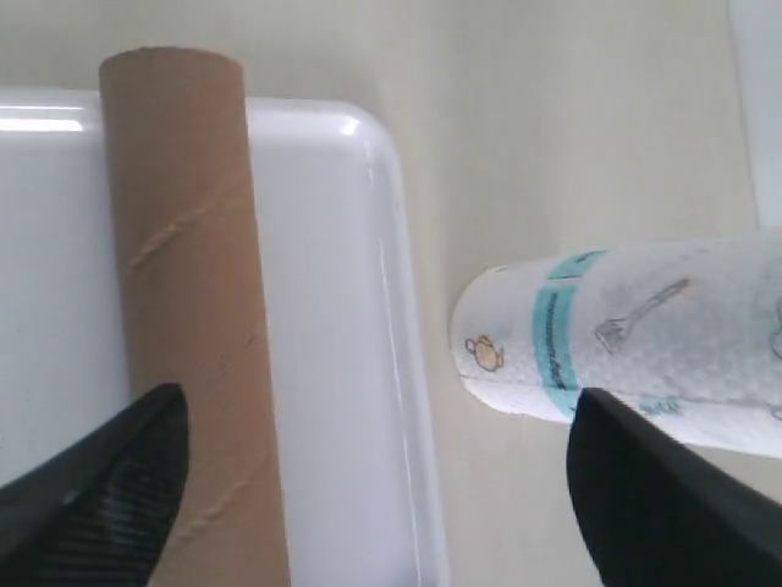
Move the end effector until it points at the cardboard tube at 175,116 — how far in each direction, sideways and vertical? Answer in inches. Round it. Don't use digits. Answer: three inches to the left, two inches up
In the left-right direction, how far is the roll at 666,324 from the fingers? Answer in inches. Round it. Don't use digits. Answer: four inches to the right
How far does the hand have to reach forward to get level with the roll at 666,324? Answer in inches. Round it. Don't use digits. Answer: three inches
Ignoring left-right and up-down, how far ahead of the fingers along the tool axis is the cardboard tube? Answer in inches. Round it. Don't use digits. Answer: four inches
